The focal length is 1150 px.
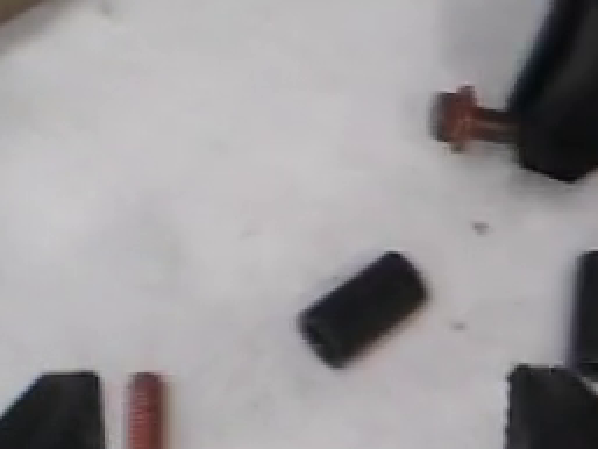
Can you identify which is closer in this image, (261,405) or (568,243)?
(261,405)

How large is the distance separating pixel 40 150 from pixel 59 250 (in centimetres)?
3.1

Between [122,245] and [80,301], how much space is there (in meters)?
0.020

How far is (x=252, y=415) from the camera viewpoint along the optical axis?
0.307 m

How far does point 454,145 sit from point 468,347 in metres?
0.062

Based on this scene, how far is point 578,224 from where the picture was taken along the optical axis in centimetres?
35.0

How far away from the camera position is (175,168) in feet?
1.086

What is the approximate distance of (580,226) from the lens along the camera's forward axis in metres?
0.349

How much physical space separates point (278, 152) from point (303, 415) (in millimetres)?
78

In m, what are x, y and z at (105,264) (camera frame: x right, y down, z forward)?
(-0.053, 0.011, 0.316)

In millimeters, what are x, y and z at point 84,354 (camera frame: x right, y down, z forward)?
(-56, 34, 305)

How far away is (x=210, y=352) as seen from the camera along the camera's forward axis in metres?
0.312

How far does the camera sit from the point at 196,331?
1.028ft

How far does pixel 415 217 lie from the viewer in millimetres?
340

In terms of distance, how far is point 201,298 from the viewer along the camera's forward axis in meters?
0.317

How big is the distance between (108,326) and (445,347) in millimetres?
94

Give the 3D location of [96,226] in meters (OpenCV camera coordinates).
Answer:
(-0.056, 0.001, 0.319)

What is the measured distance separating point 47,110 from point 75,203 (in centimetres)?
3.0

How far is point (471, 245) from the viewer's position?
340 millimetres
